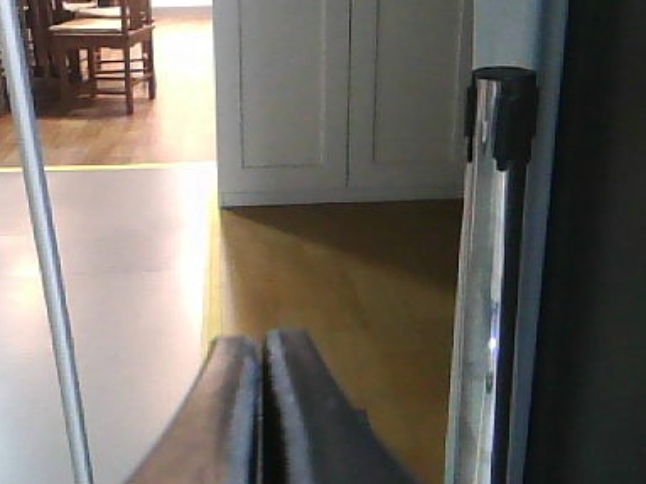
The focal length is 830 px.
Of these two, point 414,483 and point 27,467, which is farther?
point 27,467

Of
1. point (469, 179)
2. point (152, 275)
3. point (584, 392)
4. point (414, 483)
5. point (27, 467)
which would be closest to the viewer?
point (414, 483)

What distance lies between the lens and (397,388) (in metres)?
2.00

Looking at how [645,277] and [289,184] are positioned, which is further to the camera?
[289,184]

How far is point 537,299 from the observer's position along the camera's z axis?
117.5 cm

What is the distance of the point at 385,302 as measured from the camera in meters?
2.41

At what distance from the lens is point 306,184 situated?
3.15 meters

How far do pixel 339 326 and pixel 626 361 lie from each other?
1.29 metres

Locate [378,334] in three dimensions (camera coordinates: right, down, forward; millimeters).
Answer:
(144, 242, 2240)

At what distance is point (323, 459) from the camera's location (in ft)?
0.28

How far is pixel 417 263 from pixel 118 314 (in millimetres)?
931

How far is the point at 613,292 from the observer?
106.7 centimetres

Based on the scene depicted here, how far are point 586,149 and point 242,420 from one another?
3.523ft

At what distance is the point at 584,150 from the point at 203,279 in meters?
1.66

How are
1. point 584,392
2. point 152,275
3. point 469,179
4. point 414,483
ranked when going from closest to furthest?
point 414,483
point 469,179
point 584,392
point 152,275

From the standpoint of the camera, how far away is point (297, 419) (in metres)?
0.09

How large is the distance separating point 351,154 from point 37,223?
2.19 m

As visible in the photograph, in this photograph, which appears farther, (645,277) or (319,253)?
(319,253)

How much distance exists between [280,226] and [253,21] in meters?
0.73

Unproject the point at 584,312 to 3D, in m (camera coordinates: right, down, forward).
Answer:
(0.340, 0.091, 1.142)

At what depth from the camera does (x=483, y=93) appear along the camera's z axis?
35.83 inches

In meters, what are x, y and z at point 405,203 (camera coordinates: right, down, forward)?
(0.308, -0.146, 3.159)

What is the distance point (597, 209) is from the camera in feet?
3.57
